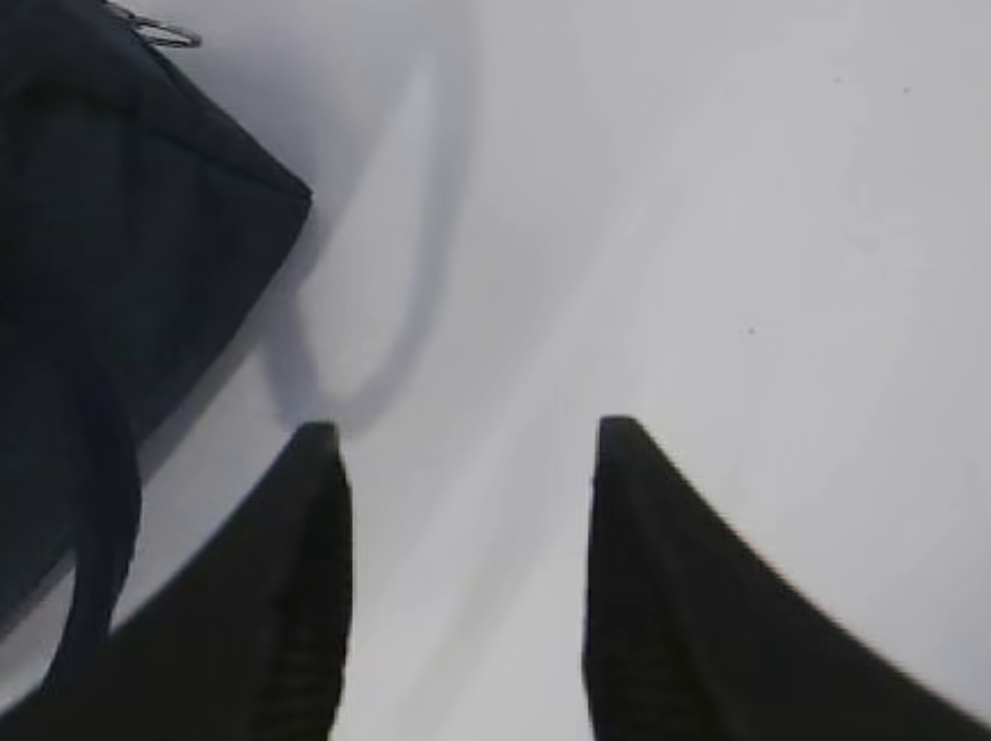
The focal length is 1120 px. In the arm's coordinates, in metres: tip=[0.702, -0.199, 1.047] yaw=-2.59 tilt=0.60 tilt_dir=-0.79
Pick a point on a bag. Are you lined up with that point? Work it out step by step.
Bag: pixel (10, 234)
Where the gripper would land if it went straight down: (568, 452)
Error right in the image ~ -0.122 m
Error up in the image ~ 0.055 m
Image right, in the arm's axes = (cos(yaw), sin(yaw)) = (cos(-2.59), sin(-2.59)) = (-0.852, -0.524)
Image up, in the arm's axes = (-sin(yaw), cos(yaw)) = (0.524, -0.852)
Move = error right * image right + error up * image up = -0.122 * (-0.852, -0.524) + 0.055 * (0.524, -0.852) = (0.133, 0.017) m
Goal = tip + move = (0.702, -0.199) + (0.133, 0.017) = (0.835, -0.182) m
Length of the move = sqrt(0.133**2 + 0.017**2) = 0.134 m
Lined up (within 0.02 m)? 0.134 >= 0.02, so no
